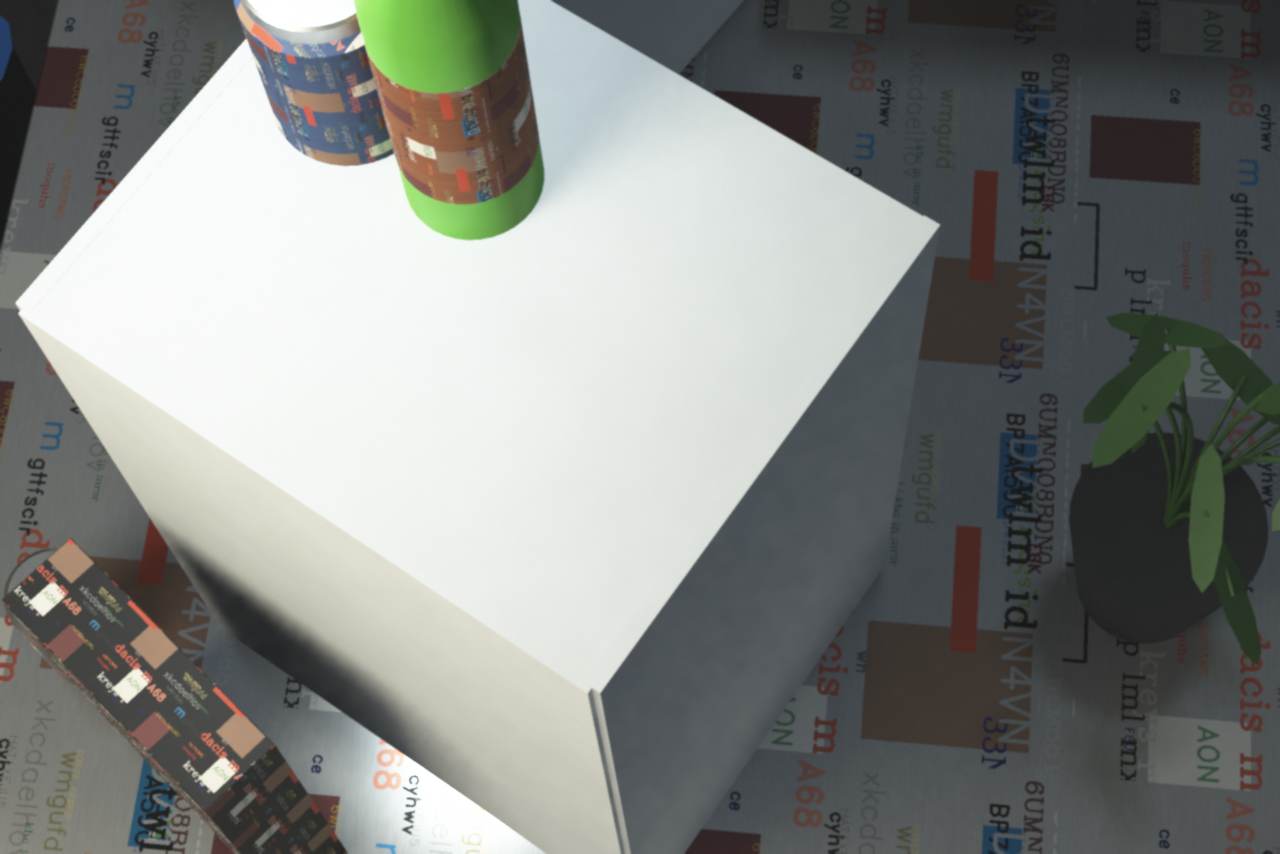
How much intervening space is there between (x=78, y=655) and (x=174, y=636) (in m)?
0.30

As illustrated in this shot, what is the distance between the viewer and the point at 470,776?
159.0 centimetres

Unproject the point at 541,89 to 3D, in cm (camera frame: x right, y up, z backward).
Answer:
(-5.4, 18.5, -129.4)

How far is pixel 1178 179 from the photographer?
6.083 feet

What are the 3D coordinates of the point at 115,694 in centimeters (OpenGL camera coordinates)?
(-31.6, -16.1, -142.7)

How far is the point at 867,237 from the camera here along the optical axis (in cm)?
125.0

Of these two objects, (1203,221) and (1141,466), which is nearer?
(1141,466)

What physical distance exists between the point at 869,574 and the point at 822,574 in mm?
179

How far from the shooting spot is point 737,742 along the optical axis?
1598 mm

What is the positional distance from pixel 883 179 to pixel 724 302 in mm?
656

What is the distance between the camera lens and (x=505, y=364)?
1229 millimetres

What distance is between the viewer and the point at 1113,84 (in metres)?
1.89

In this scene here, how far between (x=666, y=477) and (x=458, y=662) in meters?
0.18

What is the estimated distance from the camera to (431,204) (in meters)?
1.23

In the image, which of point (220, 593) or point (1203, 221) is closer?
point (220, 593)

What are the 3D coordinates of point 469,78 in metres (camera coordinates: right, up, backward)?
(-0.080, 0.164, -1.115)

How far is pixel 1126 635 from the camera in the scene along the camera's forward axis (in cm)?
168.8

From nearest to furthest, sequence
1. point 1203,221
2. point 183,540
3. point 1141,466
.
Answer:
point 183,540 → point 1141,466 → point 1203,221

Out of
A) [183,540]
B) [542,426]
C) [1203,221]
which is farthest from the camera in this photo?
[1203,221]

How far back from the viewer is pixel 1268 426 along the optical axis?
1.77m

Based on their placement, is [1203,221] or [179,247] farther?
[1203,221]

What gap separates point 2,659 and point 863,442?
707mm

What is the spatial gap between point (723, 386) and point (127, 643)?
1.459 feet
